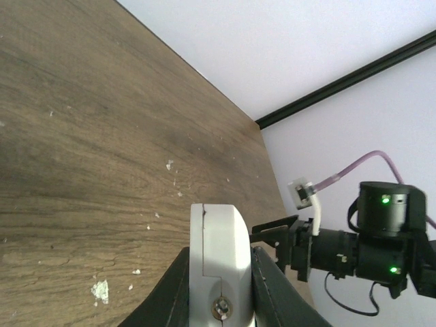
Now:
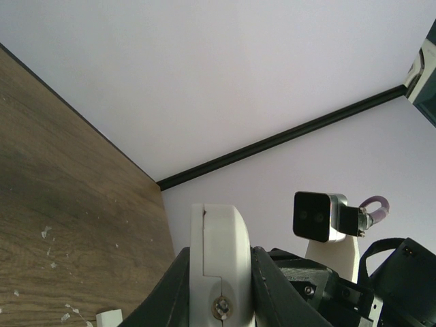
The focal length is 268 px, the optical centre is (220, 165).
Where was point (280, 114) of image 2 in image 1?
[404, 19]
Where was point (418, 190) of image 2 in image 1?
out of view
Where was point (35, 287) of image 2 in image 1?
[169, 211]
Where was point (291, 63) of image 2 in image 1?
out of view
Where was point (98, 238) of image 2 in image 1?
[211, 172]
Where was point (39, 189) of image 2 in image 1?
[158, 126]
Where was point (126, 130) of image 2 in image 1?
[222, 67]
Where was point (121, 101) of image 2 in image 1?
[216, 33]
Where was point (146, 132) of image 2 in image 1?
[243, 66]
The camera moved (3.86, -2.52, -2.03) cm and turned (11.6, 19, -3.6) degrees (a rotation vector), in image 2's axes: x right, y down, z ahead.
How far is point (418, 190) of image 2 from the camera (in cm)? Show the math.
In image 1: out of view, so can't triangulate
Depth by eye ≈ 80.1 cm
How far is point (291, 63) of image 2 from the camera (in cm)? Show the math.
In image 1: out of view, so can't triangulate
Depth by eye ≈ 69.8 cm
